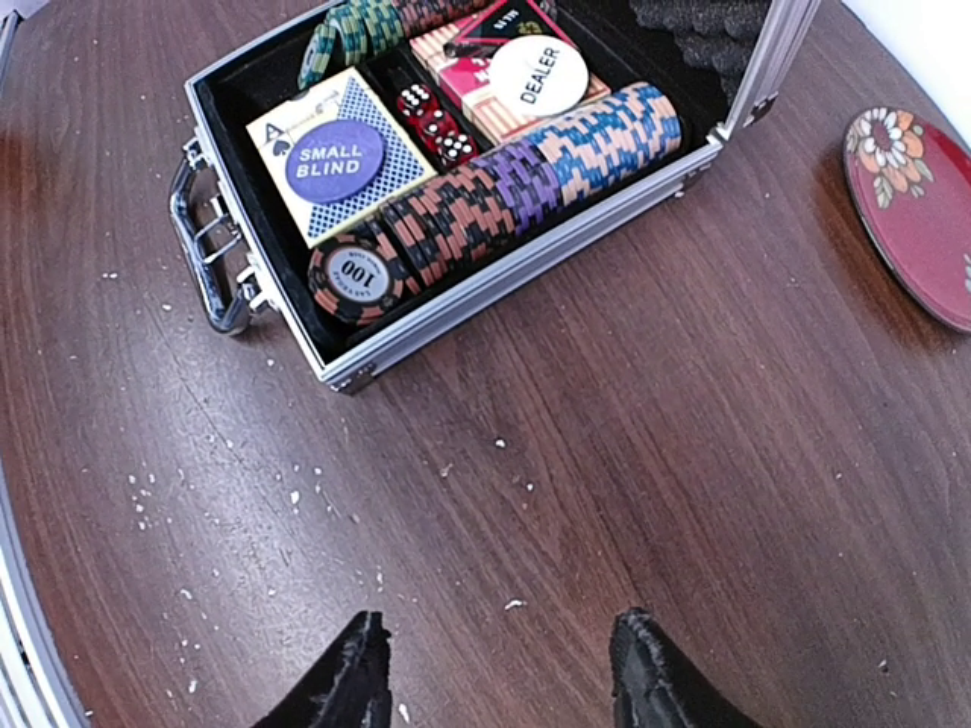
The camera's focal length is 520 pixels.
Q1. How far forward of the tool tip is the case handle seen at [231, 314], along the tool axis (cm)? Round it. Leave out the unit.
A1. 13

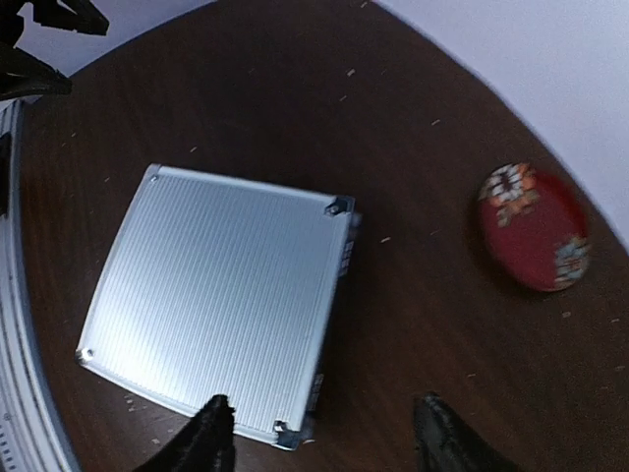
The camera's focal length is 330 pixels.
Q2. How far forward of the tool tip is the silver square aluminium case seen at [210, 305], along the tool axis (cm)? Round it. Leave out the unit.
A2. 14

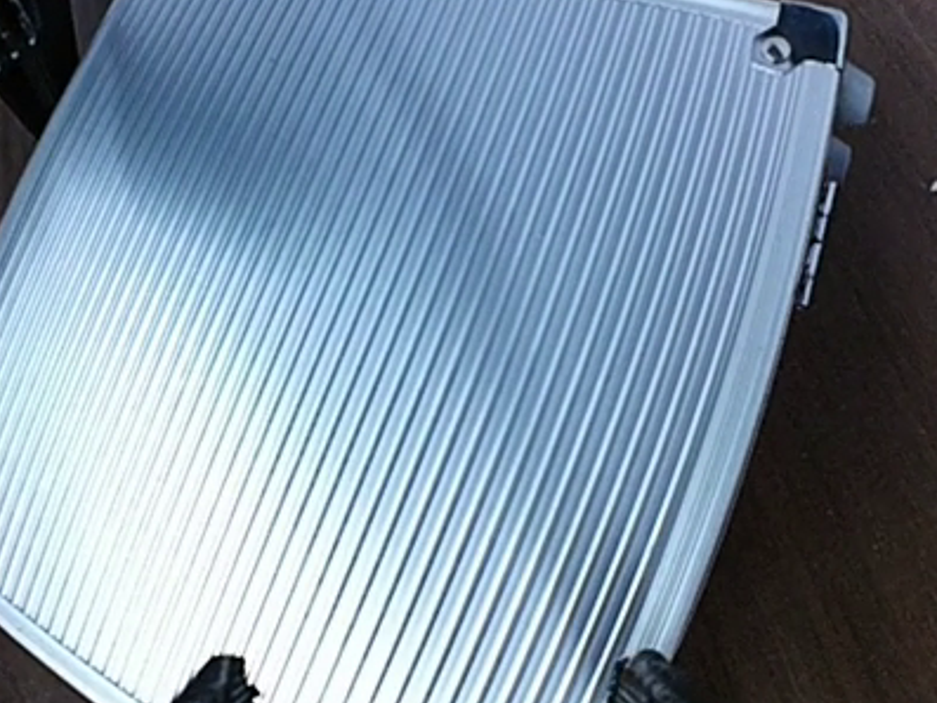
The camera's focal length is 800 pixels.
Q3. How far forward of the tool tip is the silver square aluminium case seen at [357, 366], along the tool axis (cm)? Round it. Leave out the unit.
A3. 8

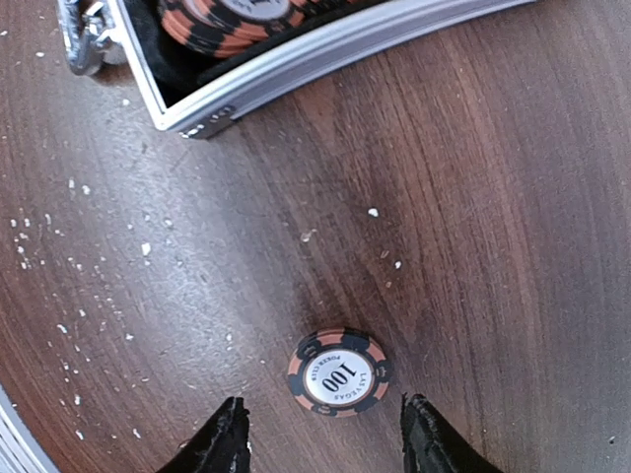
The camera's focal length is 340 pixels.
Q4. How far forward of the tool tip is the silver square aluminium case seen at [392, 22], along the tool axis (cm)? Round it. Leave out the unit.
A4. 4

